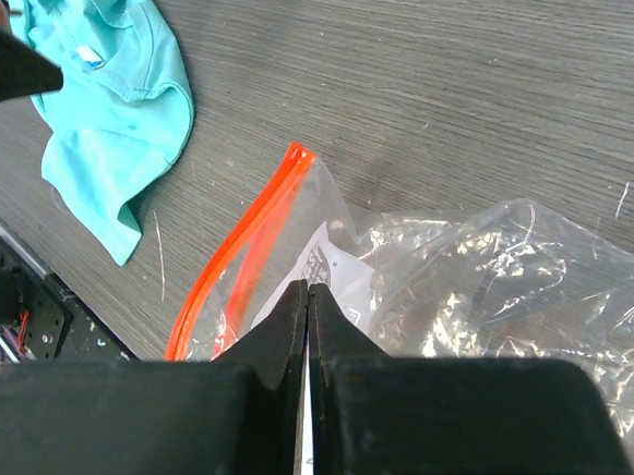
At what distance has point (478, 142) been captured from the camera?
236 mm

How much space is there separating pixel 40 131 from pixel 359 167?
412 millimetres

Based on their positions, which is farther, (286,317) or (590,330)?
(590,330)

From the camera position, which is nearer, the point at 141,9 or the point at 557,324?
the point at 557,324

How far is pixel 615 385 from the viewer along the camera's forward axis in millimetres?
199

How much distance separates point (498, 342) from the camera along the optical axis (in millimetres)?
228

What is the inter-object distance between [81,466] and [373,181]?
0.249 metres

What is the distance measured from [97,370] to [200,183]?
326 mm

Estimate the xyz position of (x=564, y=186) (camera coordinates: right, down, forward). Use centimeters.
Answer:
(12.4, -2.5, 21.3)

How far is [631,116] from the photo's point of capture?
20.0 cm

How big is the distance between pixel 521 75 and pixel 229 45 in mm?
218

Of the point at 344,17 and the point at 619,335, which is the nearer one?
the point at 619,335

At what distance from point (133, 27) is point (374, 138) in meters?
0.270

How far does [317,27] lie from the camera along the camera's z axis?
293 mm

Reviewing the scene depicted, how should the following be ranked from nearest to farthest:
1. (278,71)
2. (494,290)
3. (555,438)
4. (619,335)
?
(555,438), (619,335), (494,290), (278,71)

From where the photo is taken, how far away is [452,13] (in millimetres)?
245

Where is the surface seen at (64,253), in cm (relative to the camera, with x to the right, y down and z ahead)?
(-26.7, 1.7, 44.9)

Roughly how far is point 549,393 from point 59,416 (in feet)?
0.123

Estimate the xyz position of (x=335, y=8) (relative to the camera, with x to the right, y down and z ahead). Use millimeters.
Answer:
(12, -154, 286)

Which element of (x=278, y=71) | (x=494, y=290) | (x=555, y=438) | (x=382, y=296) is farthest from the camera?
(x=278, y=71)

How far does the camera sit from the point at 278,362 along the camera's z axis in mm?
80

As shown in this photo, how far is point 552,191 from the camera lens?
0.216 metres

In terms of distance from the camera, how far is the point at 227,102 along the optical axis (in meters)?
0.334
